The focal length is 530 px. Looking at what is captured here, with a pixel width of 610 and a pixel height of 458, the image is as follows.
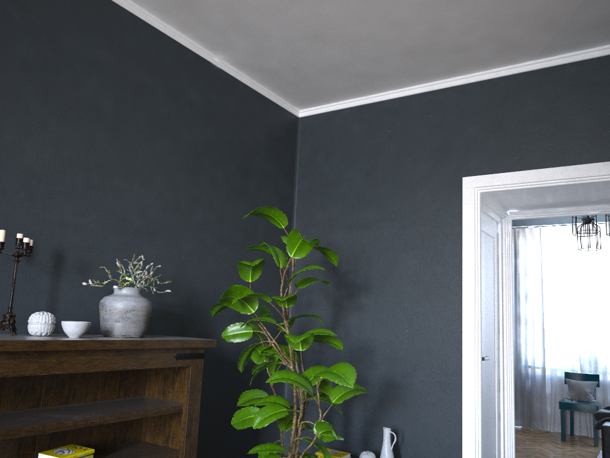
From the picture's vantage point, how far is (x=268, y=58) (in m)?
3.52

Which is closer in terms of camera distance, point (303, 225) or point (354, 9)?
point (354, 9)

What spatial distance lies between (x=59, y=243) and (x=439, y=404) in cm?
244

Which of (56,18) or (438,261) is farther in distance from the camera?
(438,261)

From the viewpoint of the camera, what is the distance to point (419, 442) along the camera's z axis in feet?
11.2

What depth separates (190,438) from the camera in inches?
103

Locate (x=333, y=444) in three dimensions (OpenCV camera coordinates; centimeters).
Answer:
(20, 147, 374)

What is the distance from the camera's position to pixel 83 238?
265 centimetres

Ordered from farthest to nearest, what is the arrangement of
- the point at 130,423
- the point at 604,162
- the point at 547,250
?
the point at 547,250 > the point at 604,162 > the point at 130,423

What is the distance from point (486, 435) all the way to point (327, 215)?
193 centimetres

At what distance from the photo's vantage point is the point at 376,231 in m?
3.82

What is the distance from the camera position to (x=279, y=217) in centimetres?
295

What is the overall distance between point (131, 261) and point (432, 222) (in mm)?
1999

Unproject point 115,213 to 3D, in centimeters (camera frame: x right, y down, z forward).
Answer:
(-101, -13, 281)

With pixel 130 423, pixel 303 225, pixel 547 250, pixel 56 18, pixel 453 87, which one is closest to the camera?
pixel 56 18

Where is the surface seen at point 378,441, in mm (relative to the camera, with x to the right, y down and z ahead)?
(497, 1373, 3567)

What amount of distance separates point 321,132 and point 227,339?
197 centimetres

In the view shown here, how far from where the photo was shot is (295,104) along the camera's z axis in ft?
13.9

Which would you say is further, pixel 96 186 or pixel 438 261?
pixel 438 261

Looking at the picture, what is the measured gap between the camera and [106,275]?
2.75 m

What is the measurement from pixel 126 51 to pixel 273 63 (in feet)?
3.37

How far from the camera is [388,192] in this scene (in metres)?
3.82

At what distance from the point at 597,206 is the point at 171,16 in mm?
3221
